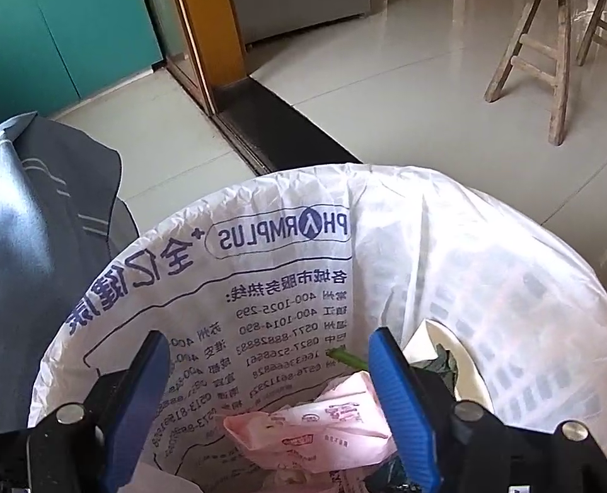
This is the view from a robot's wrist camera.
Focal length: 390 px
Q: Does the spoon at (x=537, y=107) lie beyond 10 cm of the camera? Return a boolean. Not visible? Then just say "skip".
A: skip
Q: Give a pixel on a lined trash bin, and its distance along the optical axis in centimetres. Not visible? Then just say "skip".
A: (x=498, y=233), 19 cm
